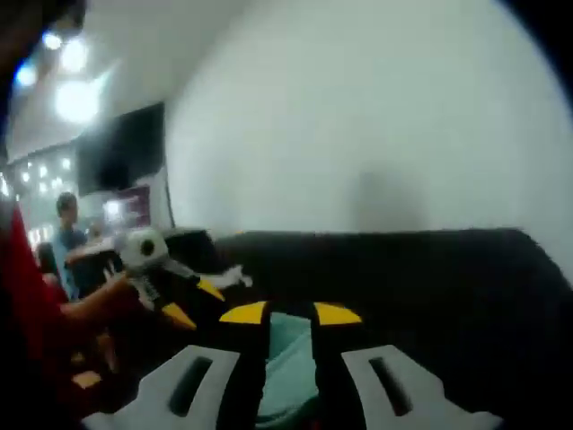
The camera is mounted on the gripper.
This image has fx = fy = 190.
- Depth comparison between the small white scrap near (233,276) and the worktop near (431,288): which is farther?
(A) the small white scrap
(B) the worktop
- A
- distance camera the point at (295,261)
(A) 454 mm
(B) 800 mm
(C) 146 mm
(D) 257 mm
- A
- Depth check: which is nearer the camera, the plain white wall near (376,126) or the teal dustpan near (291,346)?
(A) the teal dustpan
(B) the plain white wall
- A
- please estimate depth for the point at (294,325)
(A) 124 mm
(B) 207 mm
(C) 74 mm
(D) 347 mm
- B
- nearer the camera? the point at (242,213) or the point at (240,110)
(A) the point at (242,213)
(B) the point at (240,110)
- B
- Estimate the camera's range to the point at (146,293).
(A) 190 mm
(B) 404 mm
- A
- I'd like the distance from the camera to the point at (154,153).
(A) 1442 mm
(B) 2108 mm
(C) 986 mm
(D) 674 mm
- D
